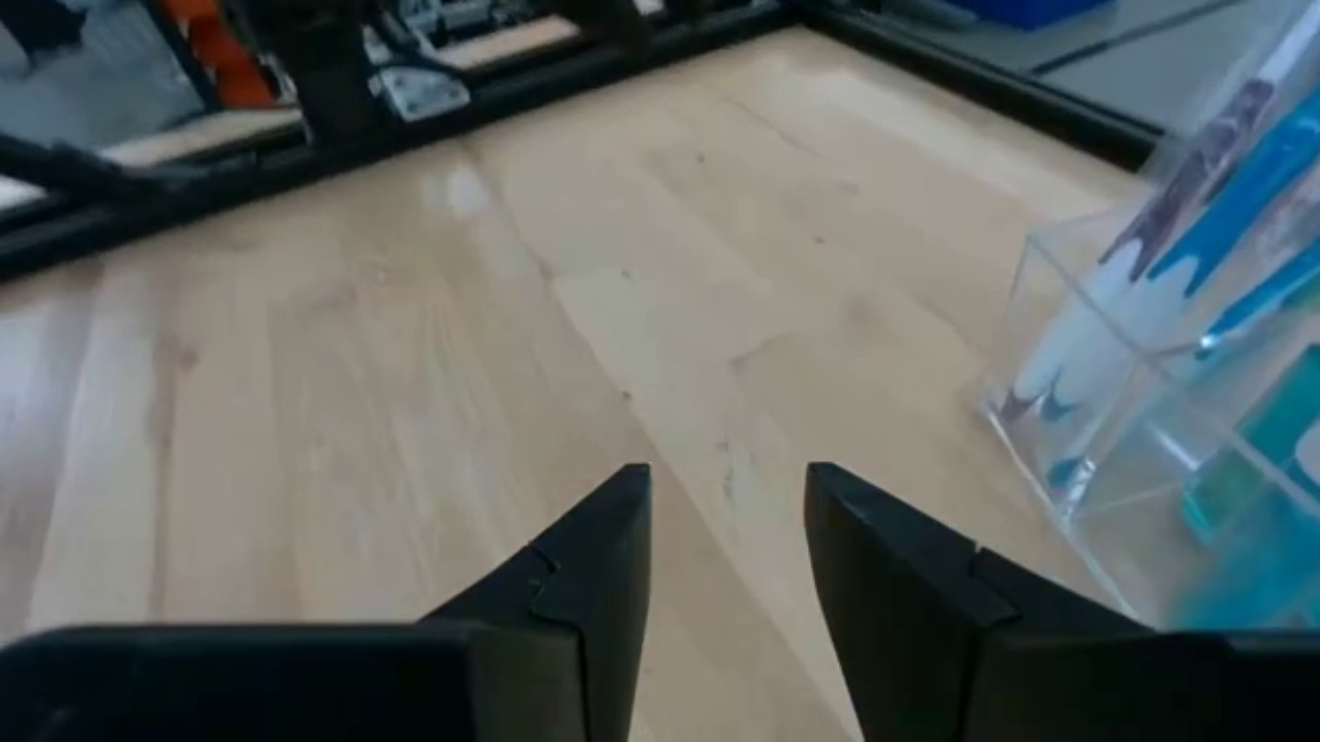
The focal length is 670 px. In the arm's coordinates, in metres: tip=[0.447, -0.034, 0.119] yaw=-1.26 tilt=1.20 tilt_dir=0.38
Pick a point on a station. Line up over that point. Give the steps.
Station: pixel (1156, 402)
Spot straight below the gripper: below the image
Gap right in the image: about 0.118 m
Gap up in the image: about 0.064 m
Image right, in the arm's axes = (cos(yaw), sin(yaw)) = (cos(-1.26), sin(-1.26)) = (0.306, -0.952)
Image up, in the arm's axes = (-sin(yaw), cos(yaw)) = (0.952, 0.306)
Move = gap right * image right + gap up * image up = 0.118 * (0.306, -0.952) + 0.064 * (0.952, 0.306) = (0.097, -0.093) m
Goal = tip + move = (0.447, -0.034) + (0.097, -0.093) = (0.544, -0.127) m
Length of the move = sqrt(0.097^2 + (-0.093)^2) = 0.134 m
Lined up before moving (within 0.02 m)? 0.134 >= 0.02, so no
